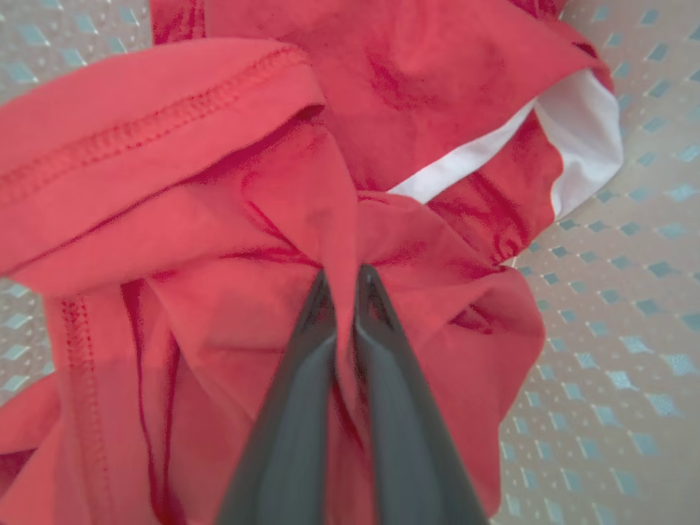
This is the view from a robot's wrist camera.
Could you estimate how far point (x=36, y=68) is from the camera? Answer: Approximately 10.8 cm.
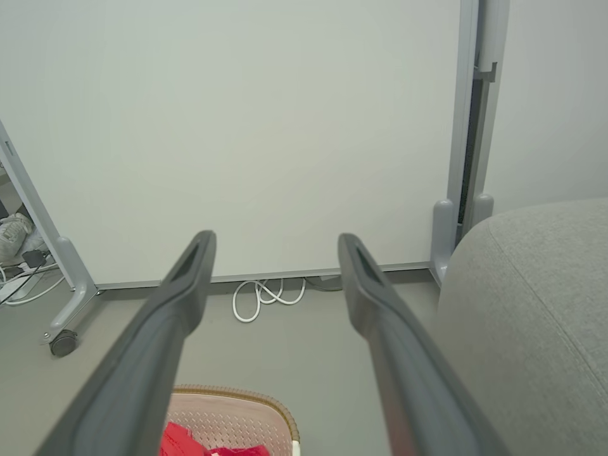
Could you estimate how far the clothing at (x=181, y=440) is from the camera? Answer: Approximately 40.9 cm.
